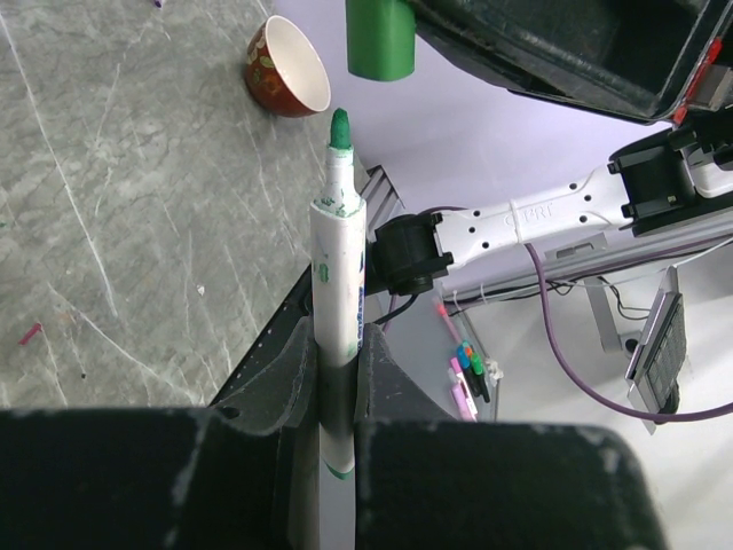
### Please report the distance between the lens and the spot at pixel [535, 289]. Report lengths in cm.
roughly 80.6 centimeters

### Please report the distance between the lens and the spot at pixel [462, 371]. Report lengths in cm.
roughly 84.2 centimeters

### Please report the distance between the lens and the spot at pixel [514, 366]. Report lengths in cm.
roughly 106.7 centimeters

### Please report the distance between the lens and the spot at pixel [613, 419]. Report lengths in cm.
roughly 109.7 centimeters

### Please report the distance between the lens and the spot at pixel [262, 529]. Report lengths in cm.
roughly 6.8 centimeters

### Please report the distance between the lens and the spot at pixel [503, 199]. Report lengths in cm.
roughly 76.8 centimeters

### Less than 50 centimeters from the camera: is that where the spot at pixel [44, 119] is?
yep

